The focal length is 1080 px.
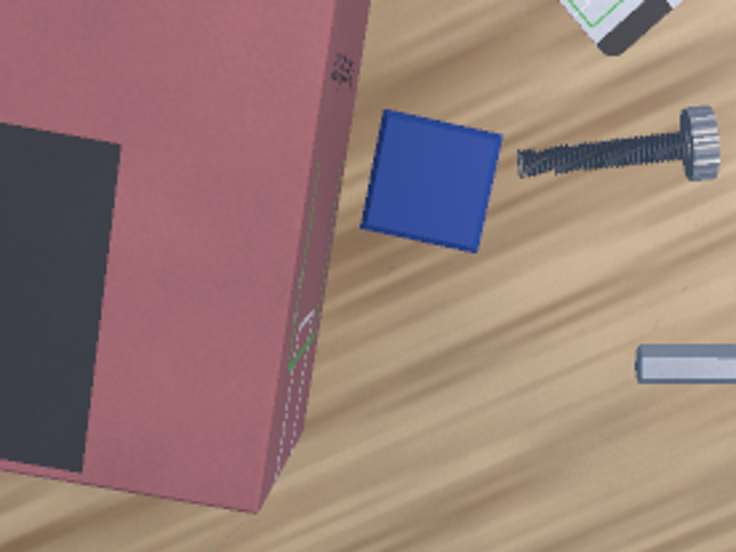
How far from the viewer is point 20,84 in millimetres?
174

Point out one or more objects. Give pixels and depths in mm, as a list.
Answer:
- bolt (638, 150): 206 mm
- cube (430, 180): 198 mm

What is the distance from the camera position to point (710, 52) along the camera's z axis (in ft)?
0.69

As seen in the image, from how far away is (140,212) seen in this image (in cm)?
17.5

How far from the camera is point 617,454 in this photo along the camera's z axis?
22.5cm

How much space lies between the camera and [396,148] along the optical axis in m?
0.20

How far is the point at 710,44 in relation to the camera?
0.693 feet

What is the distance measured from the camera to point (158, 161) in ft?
0.57
